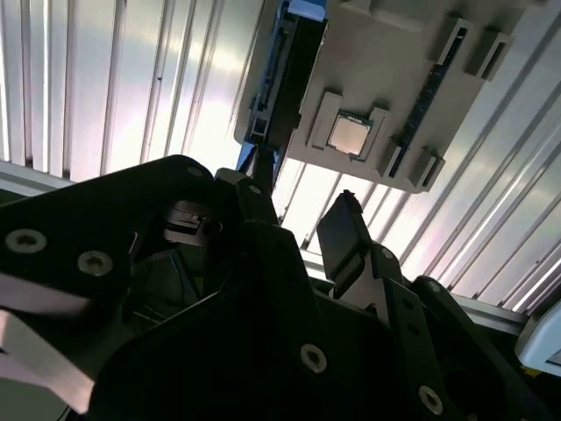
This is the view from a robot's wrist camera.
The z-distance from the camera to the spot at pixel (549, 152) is 35.2 centimeters.
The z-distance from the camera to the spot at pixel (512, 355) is 50.8 centimeters.
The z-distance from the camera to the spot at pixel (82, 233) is 7.0 centimeters.
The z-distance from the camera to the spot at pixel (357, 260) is 12.2 centimeters.
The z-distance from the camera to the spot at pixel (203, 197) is 10.3 centimeters.
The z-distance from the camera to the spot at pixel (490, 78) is 28.9 centimeters.
